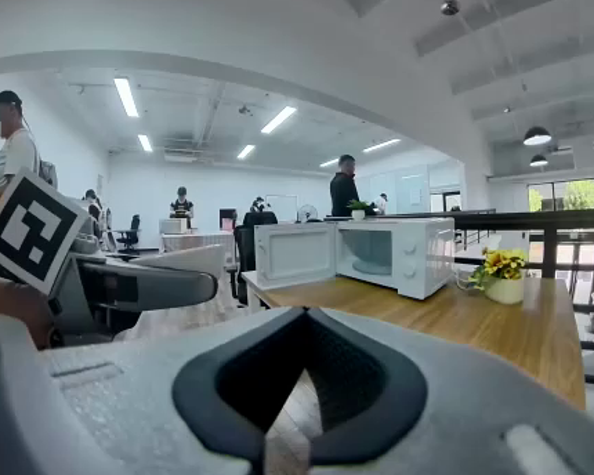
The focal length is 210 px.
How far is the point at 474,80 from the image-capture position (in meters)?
2.504

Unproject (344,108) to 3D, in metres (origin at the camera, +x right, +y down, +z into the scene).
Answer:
(0.487, -1.334, 1.872)

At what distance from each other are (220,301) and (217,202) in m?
3.903

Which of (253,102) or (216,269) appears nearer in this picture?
(216,269)

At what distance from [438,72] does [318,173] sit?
3.967m

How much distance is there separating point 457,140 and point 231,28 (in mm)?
4276

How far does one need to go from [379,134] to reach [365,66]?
3.469m

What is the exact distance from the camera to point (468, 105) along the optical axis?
10.553 ft

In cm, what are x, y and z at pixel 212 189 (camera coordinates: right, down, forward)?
(-241.5, -130.2, 559.8)

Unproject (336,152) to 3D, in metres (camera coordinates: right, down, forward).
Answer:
(1.132, -2.452, 5.630)

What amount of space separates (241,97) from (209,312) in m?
3.772

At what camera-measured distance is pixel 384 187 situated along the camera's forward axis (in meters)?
5.229

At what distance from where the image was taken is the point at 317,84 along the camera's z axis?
1557 millimetres

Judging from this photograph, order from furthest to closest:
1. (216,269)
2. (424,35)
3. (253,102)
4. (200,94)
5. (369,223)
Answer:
(253,102) > (200,94) > (424,35) > (369,223) > (216,269)

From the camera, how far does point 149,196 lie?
5081mm

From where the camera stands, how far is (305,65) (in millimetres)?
1481

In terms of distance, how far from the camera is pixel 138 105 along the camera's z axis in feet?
10.482

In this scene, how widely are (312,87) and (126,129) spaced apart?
5.237m

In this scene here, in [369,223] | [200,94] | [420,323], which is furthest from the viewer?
[200,94]

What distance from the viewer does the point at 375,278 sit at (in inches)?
30.89

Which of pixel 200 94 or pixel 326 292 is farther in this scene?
pixel 200 94

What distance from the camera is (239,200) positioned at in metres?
5.817

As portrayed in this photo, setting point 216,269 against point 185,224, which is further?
point 185,224
